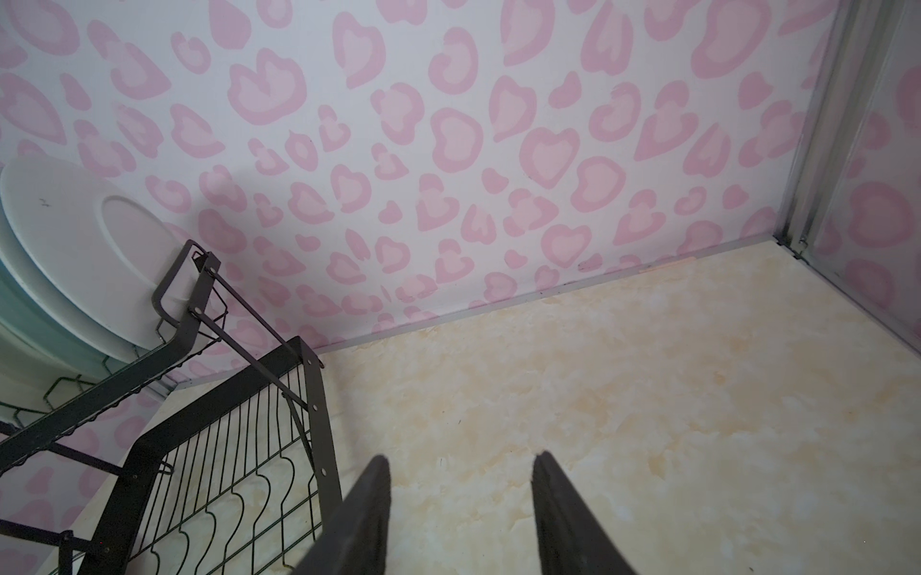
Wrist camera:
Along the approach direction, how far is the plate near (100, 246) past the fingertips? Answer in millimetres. About 181 mm.
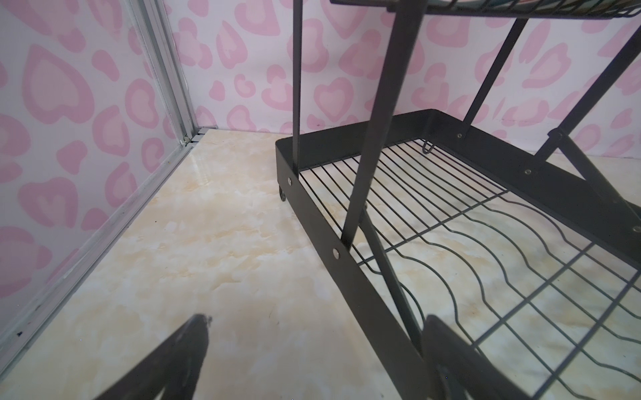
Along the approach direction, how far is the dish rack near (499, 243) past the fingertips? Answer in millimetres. About 144 mm.
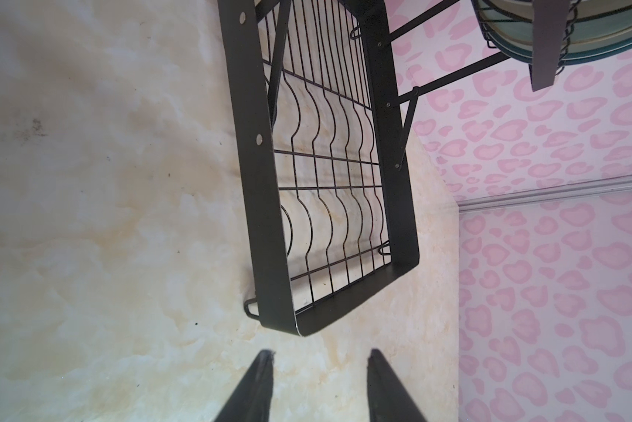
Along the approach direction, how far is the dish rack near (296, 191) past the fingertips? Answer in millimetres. About 217 mm.
